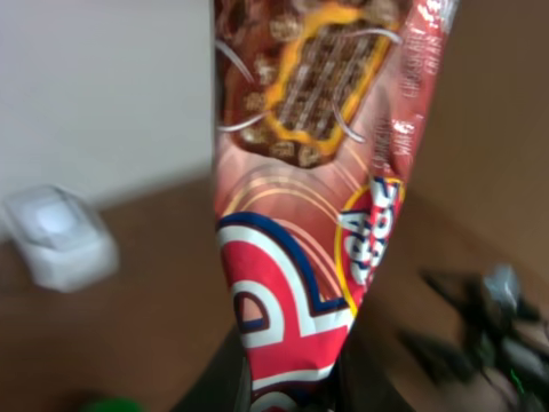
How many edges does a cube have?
A cube has twelve edges.

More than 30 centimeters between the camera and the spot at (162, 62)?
Yes

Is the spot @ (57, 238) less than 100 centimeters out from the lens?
Yes

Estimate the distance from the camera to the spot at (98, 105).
Somewhere near 56.6 centimeters.

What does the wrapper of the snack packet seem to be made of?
It seems to be made of thin, shiny plastic film.

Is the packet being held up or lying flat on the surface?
Held up

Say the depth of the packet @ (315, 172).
7.2 centimeters, roughly.

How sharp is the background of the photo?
Very blurry

